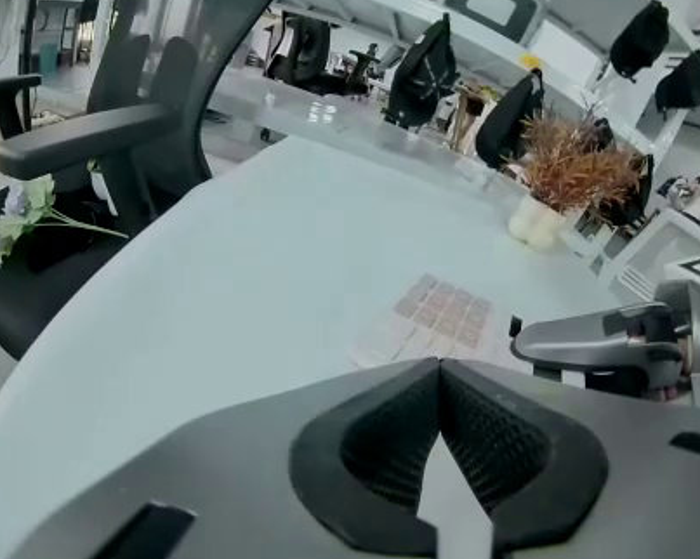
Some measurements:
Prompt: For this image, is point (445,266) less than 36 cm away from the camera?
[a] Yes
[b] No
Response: [a] Yes

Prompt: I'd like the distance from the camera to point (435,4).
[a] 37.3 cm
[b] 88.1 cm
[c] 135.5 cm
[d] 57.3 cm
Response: [a] 37.3 cm

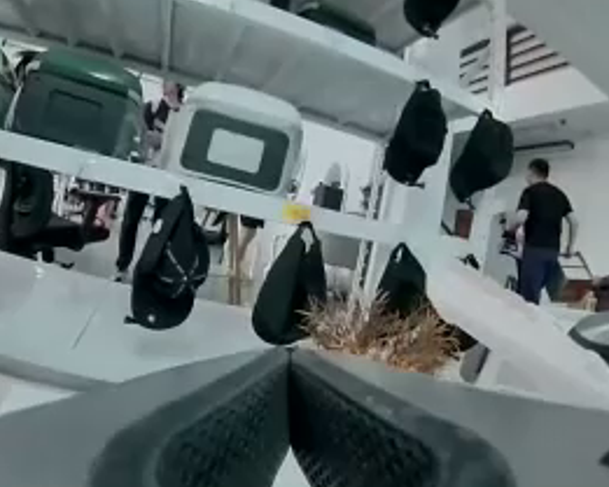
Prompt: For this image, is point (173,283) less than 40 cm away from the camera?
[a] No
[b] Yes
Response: [a] No

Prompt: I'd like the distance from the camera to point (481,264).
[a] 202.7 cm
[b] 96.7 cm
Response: [b] 96.7 cm

